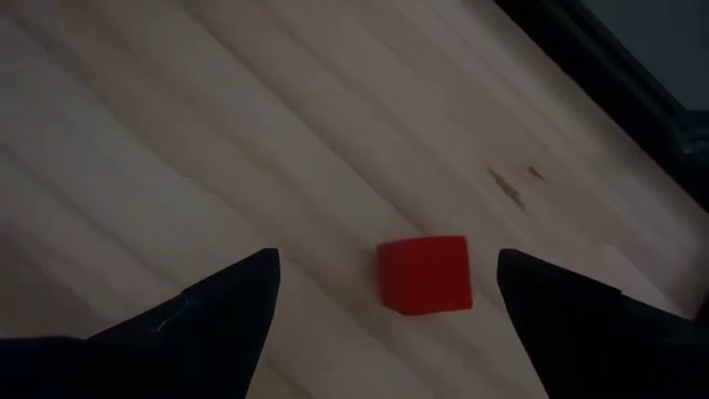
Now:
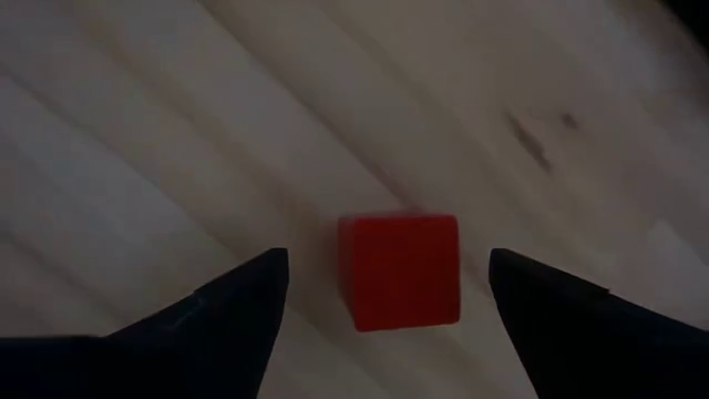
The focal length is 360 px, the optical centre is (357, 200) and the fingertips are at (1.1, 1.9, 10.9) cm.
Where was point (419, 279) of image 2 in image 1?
[444, 278]
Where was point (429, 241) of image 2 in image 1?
[447, 254]
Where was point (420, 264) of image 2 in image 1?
[445, 267]
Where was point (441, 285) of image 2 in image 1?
[458, 282]
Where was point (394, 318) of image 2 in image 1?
[428, 304]
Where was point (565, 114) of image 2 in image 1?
[530, 167]
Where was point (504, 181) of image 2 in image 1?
[492, 215]
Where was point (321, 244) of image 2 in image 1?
[364, 263]
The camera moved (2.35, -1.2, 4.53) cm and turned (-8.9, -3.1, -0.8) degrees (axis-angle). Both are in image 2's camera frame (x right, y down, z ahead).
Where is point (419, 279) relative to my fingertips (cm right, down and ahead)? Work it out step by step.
In image 1: (444, 278)
Lens distortion: small
Without the rotation = (444, 278) rotated by (8.9, 3.1, 0.8) degrees = (462, 223)
Parallax in y = 223 − 279 = -56 px
Pixels from centre = 223 − 200 = 23 px
Depth = (focal length × move down − pixels from centre × move ahead) / parallax = (360 × (-1.2) − 23 × 4.53) / (-56) = (-432 − 104.19) / (-56) = -536.19 / (-56) = 9.6 cm
Right of the camera = (x − centre x) × depth / focal length = (419 − 357) × 9.6 / 360 = 1.7 cm
Down from the camera = (y − centre y) × depth / focal length = (279 − 200) × 9.6 / 360 = 2.1 cm
From the fingertips = (right, down, depth) − fingertips = (1.7, 2.1, 9.6) − (1.1, 1.9, 10.9) = (0.6, 0.2, -1.3) cm
Would closing now pinch that exact spot? yes
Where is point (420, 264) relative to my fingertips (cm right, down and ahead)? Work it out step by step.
In image 1: (445, 267)
Lens distortion: small
Without the rotation = (445, 267) rotated by (8.9, 3.1, 0.8) degrees = (464, 212)
Parallax in y = 212 − 264 = -52 px
Pixels from centre = 212 − 200 = 12 px
Depth = (focal length × move down − pixels from centre × move ahead) / parallax = (360 × (-1.2) − 12 × 4.53) / (-52) = (-432 − 54.36) / (-52) = -486.36 / (-52) = 9.4 cm
Right of the camera = (x − centre x) × depth / focal length = (420 − 357) × 9.4 / 360 = 1.6 cm
Down from the camera = (y − centre y) × depth / focal length = (264 − 200) × 9.4 / 360 = 1.7 cm
From the fingertips = (right, down, depth) − fingertips = (1.6, 1.7, 9.4) − (1.1, 1.9, 10.9) = (0.5, -0.2, -1.5) cm
Would closing now pinch that exact spot? yes
